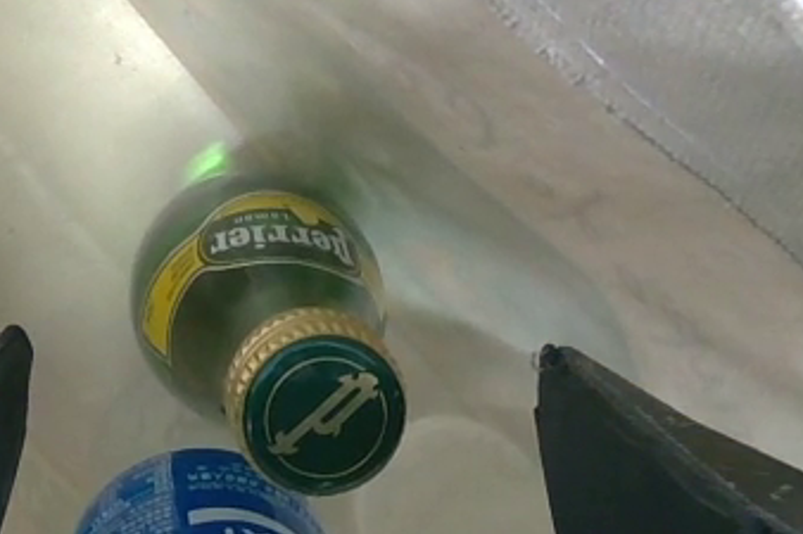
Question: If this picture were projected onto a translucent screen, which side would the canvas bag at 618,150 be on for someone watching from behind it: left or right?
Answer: Left

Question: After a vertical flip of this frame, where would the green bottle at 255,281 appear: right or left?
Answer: Left

